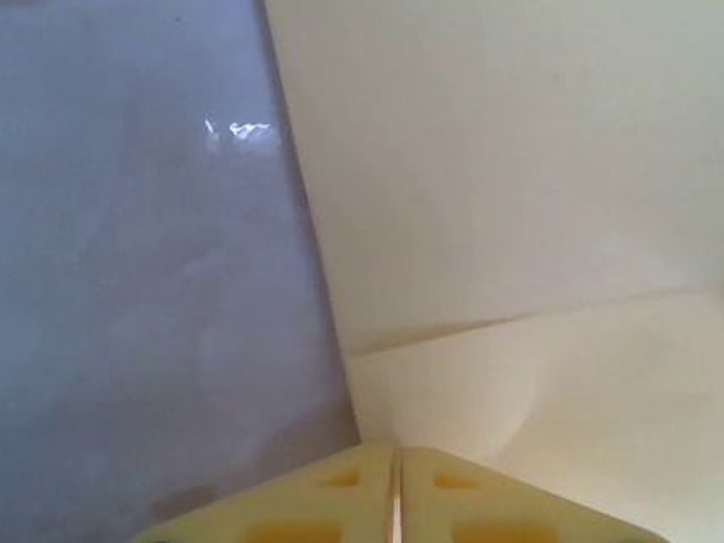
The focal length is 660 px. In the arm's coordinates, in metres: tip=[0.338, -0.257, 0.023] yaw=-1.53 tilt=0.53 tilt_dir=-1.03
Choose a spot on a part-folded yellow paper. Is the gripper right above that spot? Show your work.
Part-folded yellow paper: pixel (570, 49)
Going straight down, the gripper lands at: (371, 447)
Offset right in the image ≈ 0.035 m
Offset up in the image ≈ 0.061 m
Image right, in the arm's axes = (cos(yaw), sin(yaw)) = (cos(-1.53), sin(-1.53)) = (0.041, -0.999)
Image up, in the arm's axes = (-sin(yaw), cos(yaw)) = (0.999, 0.041)
Move = offset right · image right + offset up · image up = 0.035 · (0.041, -0.999) + 0.061 · (0.999, 0.041) = (0.062, -0.032) m
Goal = tip + move = (0.338, -0.257) + (0.062, -0.032) = (0.400, -0.289) m
Length of the move = √(0.062² + (-0.032)²) = 0.070 m
Lined up (within 0.02 m)? 0.070 ≥ 0.02, so no
